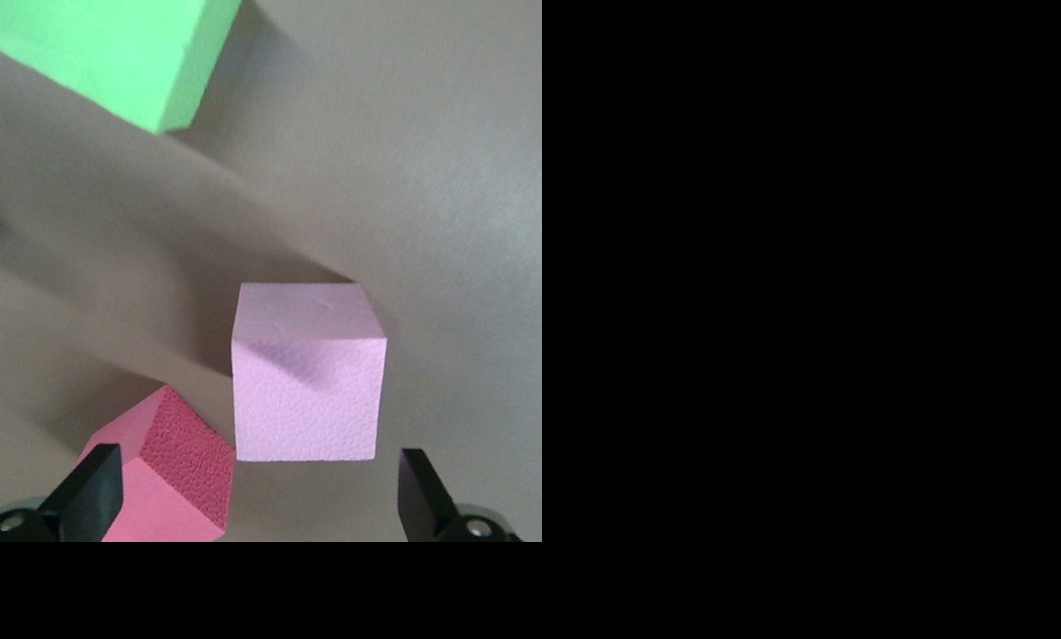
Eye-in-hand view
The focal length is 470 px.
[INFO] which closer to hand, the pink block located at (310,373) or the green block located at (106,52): the pink block
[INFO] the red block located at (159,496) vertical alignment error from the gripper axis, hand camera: 3.6 cm down
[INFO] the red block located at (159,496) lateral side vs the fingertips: left
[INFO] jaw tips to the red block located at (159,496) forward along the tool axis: 5.0 cm
